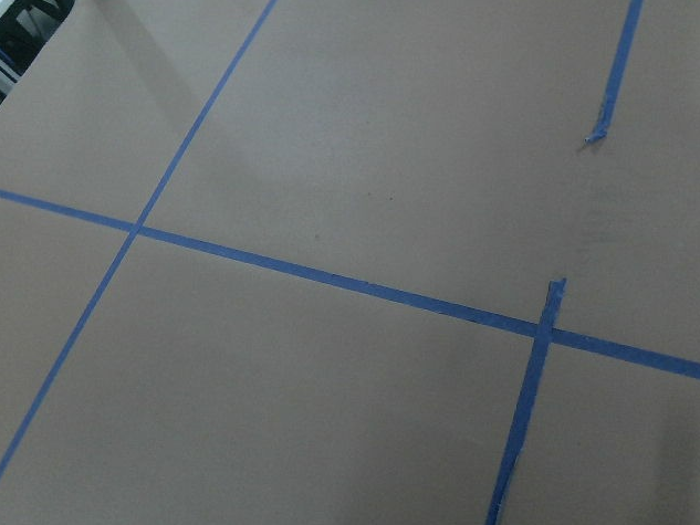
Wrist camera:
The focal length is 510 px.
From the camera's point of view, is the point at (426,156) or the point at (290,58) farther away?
Farther: the point at (290,58)

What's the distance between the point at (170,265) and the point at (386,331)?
They're about 229 mm apart.

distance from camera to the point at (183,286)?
Looks like 471 mm.

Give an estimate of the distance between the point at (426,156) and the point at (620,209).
My estimate is 158 mm.

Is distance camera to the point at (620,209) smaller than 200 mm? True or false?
false

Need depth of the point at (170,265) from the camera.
About 488 mm from the camera.

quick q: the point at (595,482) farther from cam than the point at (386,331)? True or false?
false

